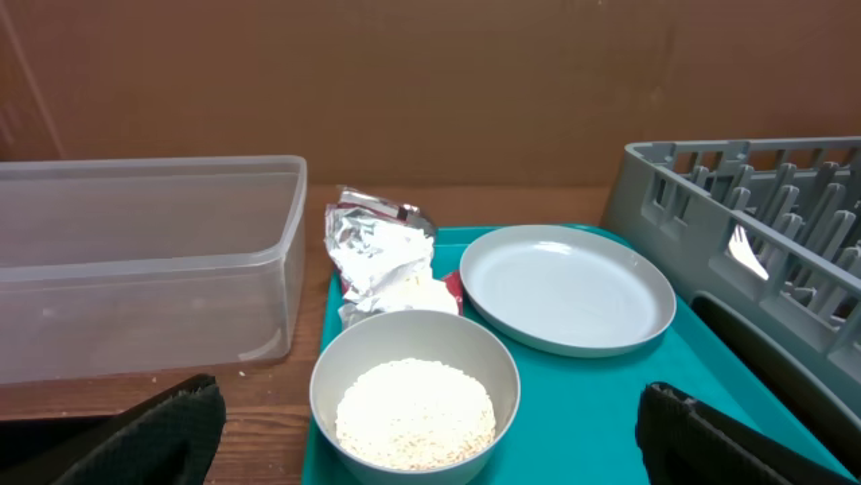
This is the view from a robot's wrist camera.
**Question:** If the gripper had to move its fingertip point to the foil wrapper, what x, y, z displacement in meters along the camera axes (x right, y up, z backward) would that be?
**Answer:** (-0.045, 0.043, -0.293)

